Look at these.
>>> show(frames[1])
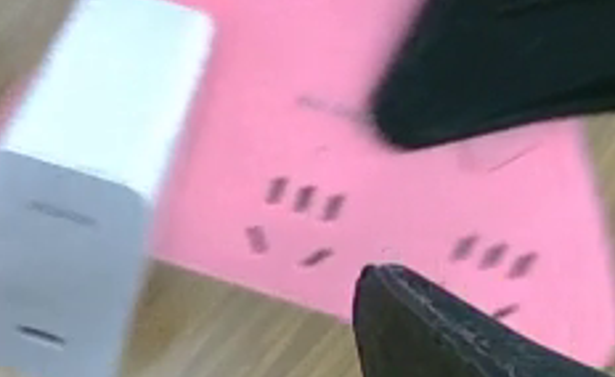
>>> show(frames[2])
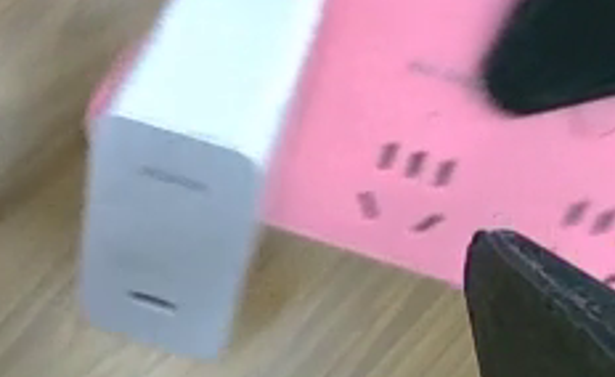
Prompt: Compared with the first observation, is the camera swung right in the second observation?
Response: no

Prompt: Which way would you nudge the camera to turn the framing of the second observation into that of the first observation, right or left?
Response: right

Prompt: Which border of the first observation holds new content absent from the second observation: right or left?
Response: right

